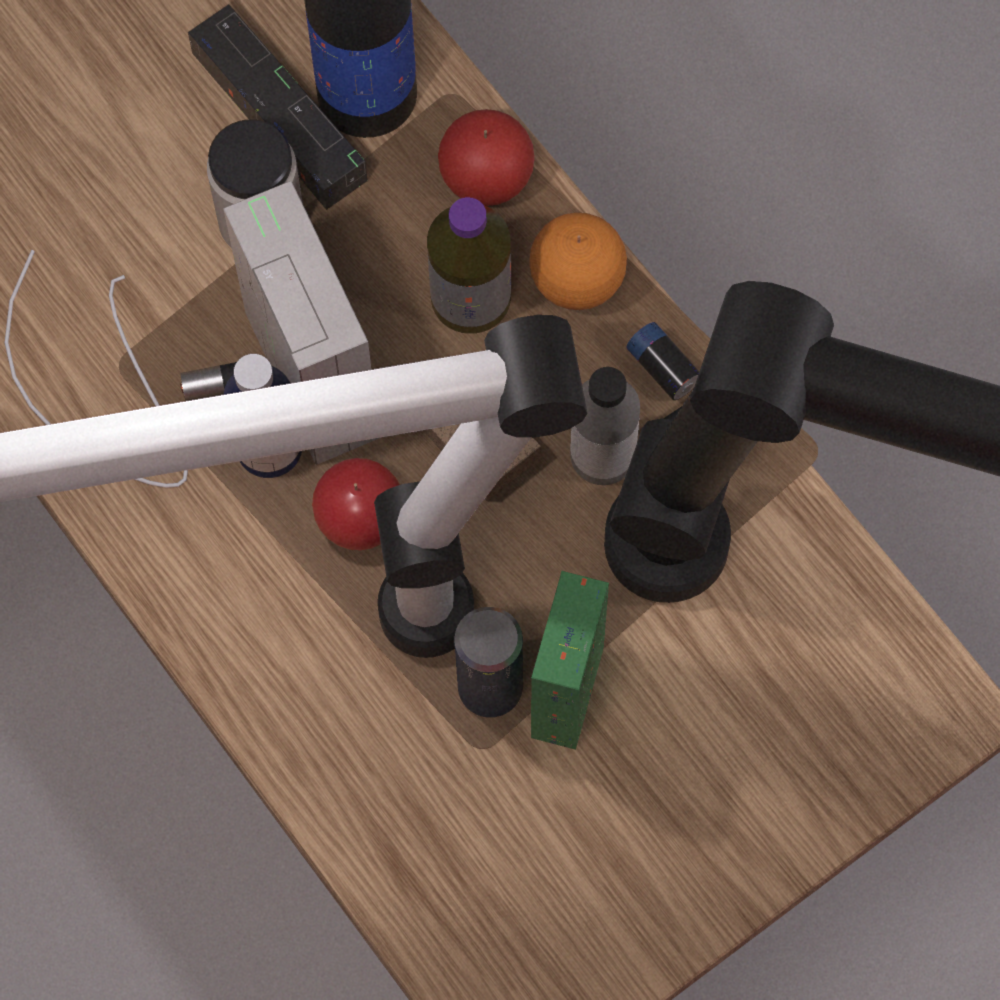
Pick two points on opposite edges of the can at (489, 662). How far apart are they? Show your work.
Physical size ≈ 5.1 cm
Edges: (456, 662), (522, 662)
Size in the image = 522 − 456 = 66 px
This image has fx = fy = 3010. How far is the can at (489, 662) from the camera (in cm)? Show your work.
Distance from the camera = focal length × physical size / size in the image = 3010 × 5.1 / 66 = 232.6 cm
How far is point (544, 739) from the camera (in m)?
2.43
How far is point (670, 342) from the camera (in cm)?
252.8
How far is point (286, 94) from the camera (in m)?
2.60
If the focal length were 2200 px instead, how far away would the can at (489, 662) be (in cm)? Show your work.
Distance from the camera = focal length × physical size / size in the image = 2200 × 5.1 / 66 = 170.0 cm
